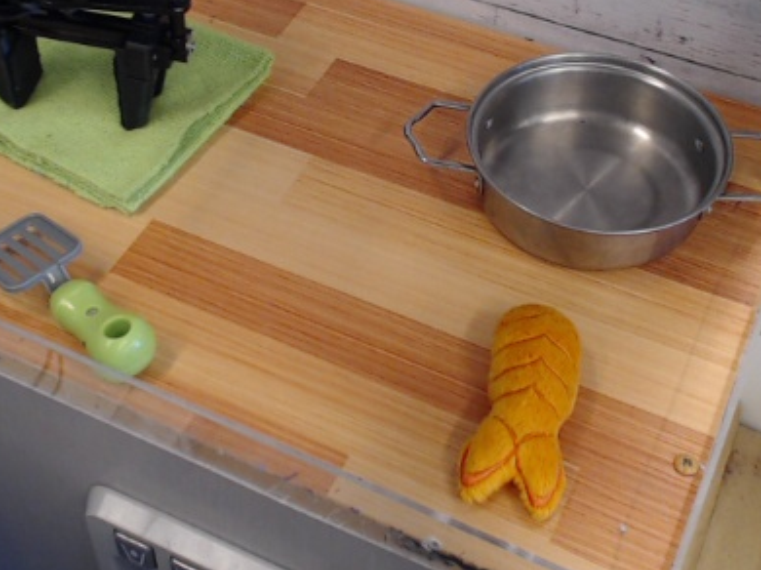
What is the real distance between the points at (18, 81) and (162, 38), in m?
0.074
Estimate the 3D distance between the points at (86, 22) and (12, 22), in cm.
3.2
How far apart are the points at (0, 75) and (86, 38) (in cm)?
4.4
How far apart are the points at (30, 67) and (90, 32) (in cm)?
5.2
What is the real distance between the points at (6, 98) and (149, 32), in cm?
8.1
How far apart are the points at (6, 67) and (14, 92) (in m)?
0.016
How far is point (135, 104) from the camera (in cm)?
48.9
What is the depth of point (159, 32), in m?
0.473
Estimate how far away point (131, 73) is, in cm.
47.5
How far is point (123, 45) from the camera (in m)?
0.470
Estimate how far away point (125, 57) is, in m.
0.469
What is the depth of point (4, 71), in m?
0.492
